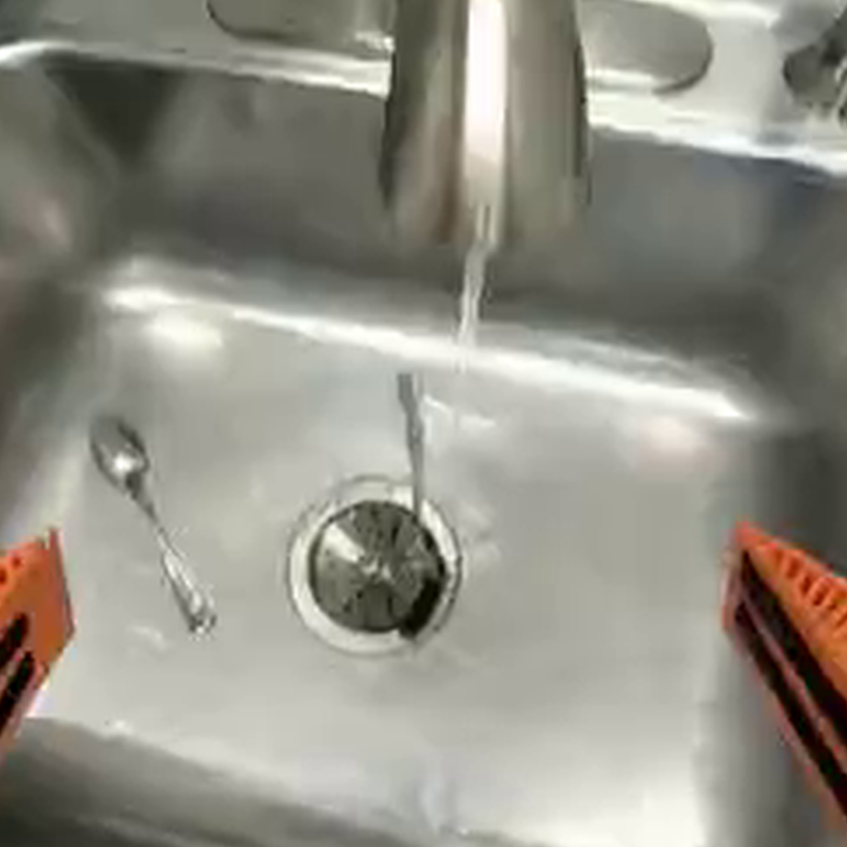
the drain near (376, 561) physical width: 10.8 centimetres
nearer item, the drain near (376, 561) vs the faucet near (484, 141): the faucet
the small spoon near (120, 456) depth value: 57.2 centimetres
